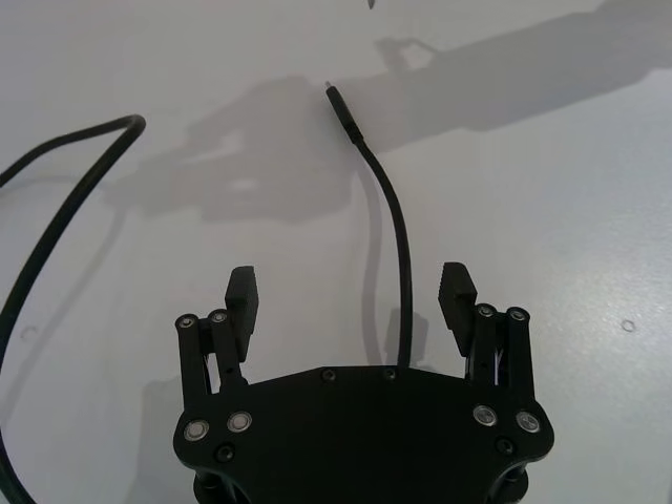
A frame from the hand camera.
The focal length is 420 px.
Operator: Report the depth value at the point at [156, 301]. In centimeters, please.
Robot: That's 21.3 cm.
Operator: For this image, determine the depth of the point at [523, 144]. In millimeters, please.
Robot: The depth is 282 mm.
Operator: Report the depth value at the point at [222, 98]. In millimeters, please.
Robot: 295 mm or so.
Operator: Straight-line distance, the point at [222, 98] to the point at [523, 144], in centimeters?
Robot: Straight line: 21.3 cm.
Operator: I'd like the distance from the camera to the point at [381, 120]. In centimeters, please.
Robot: The depth is 29.3 cm.
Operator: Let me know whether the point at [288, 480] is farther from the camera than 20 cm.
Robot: no
